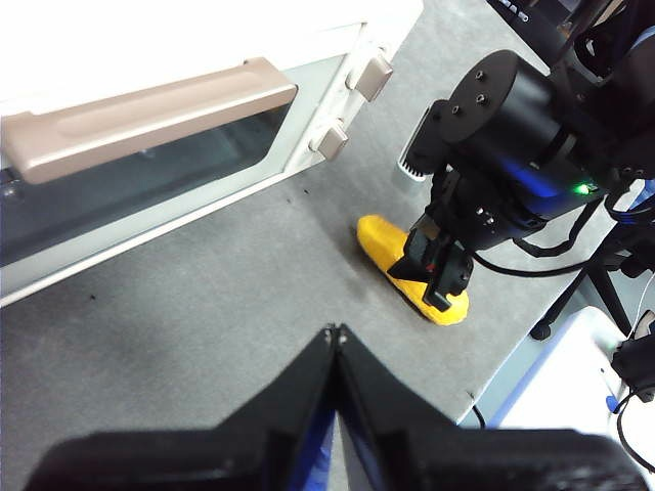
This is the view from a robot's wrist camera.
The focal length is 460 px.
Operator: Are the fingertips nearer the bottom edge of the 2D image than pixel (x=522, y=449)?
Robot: No.
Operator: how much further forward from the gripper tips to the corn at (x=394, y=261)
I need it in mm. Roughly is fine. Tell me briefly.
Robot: 290 mm from the fingertips.
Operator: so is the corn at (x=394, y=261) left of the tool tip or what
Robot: No.
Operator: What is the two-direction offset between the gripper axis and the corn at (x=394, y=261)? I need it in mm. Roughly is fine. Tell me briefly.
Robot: Shift 54 mm right and 92 mm down.
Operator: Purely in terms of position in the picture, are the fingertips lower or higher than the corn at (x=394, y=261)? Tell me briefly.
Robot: The fingertips are lower in the picture.
